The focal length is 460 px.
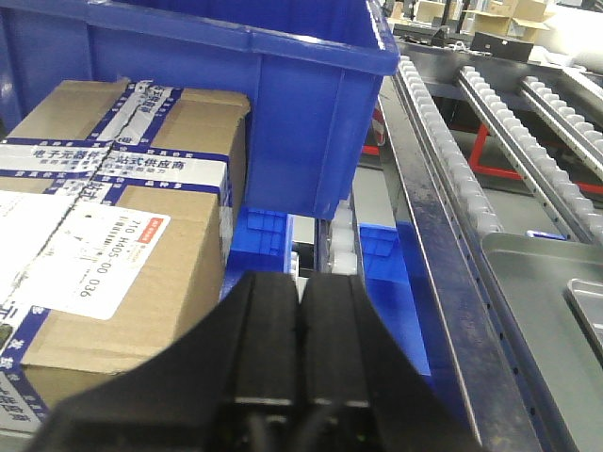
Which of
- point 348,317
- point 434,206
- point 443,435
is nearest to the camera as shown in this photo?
point 443,435

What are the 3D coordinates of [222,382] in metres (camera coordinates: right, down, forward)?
(-0.010, 0.027, 0.071)

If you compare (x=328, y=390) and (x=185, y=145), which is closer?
(x=328, y=390)

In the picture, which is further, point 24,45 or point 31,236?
point 24,45

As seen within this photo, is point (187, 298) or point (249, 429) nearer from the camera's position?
point (249, 429)

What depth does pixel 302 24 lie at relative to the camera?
73.1cm

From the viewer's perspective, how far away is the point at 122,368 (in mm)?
201

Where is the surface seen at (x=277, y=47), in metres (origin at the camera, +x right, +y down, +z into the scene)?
(-0.010, -0.116, 0.344)

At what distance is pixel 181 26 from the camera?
1.085ft

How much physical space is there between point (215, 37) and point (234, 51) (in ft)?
0.055

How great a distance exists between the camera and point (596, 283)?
1.343ft

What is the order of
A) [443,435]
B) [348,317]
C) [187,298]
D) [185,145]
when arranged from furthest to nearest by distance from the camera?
1. [185,145]
2. [187,298]
3. [348,317]
4. [443,435]

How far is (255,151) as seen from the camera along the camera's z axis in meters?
0.412

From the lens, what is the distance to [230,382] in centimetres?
7.3

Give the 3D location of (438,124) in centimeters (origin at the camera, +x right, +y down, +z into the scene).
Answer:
(22.7, -12.3, 71.7)

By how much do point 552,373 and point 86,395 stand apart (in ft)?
1.184

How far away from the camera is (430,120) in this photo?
725 millimetres

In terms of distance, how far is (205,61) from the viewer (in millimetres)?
355

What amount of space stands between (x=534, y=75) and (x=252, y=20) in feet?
2.445

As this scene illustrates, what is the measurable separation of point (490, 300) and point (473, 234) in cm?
9.6

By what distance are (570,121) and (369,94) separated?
2.244ft

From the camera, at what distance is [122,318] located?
21.5 cm

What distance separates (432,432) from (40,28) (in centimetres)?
39.2
